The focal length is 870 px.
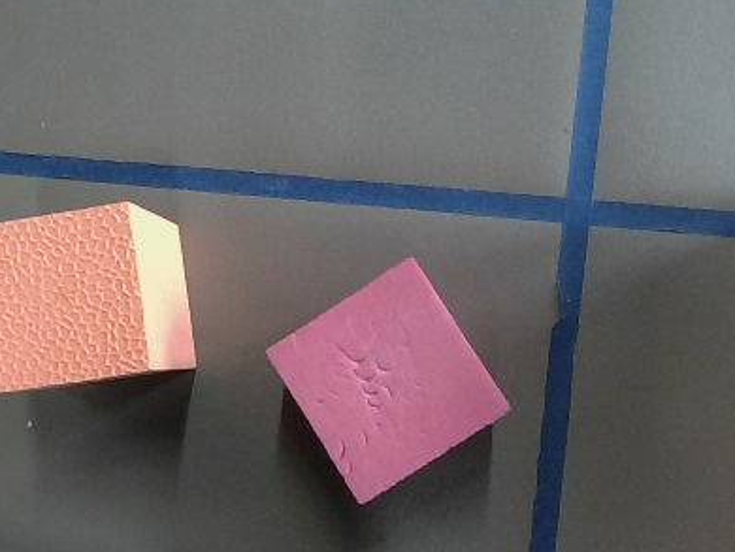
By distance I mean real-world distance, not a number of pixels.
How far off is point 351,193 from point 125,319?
0.11 meters

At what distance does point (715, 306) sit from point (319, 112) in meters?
0.17

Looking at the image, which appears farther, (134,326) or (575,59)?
(575,59)

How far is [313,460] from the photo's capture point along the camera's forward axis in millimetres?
348

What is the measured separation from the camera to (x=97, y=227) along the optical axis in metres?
0.30

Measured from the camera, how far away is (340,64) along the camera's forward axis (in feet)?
1.18

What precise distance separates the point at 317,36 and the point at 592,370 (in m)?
0.17

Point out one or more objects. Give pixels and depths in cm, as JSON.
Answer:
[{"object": "orange cube", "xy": [81, 323], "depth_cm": 29.6}, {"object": "magenta cube", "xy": [387, 379], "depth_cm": 29.2}]

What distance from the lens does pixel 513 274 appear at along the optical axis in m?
0.35

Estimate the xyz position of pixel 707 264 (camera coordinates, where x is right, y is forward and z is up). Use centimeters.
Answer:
(13.0, 34.6, 0.4)

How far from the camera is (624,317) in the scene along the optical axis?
0.35m

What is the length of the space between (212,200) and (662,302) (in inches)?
7.20

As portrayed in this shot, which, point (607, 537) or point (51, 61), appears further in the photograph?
point (51, 61)

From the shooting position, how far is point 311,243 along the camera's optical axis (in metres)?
0.35

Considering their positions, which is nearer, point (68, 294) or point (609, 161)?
point (68, 294)

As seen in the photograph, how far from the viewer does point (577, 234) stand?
0.35 meters

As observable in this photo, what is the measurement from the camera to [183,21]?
1.196 feet

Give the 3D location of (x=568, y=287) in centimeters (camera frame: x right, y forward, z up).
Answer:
(7.8, 34.8, -0.5)
